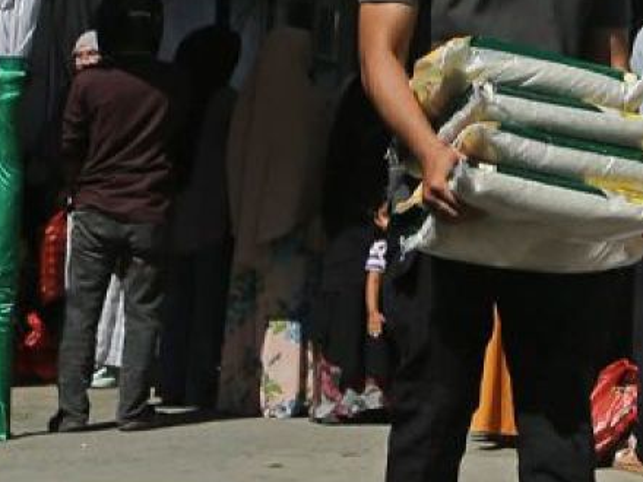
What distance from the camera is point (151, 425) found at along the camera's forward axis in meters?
9.69

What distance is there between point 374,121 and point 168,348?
1.94 metres

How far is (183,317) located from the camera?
10579 millimetres

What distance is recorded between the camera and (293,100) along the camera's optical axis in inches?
402

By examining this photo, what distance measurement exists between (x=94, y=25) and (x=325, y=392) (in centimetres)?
290

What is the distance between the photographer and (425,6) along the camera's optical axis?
4607 millimetres

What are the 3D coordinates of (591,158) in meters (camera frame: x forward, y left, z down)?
(4.34, -0.55, -0.17)

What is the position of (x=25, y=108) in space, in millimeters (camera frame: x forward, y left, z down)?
(12104, 1648, -744)

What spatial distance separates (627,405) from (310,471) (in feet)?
4.43

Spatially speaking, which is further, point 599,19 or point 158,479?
point 158,479

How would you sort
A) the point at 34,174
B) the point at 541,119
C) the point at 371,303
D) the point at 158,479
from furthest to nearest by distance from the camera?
the point at 34,174 > the point at 371,303 > the point at 158,479 > the point at 541,119

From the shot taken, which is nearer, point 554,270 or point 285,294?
point 554,270

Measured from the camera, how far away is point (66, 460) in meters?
8.43

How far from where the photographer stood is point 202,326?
34.1 ft

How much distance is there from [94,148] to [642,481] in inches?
122

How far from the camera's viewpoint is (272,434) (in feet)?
30.7

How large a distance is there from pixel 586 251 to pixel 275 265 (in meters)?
5.84

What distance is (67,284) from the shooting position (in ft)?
31.6

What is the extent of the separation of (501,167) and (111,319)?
7125mm

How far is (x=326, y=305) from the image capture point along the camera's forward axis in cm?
988

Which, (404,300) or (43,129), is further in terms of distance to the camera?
(43,129)

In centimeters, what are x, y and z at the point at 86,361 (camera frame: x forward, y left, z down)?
(947, 102, 52)

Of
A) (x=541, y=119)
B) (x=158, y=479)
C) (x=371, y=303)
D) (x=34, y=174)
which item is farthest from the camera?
(x=34, y=174)
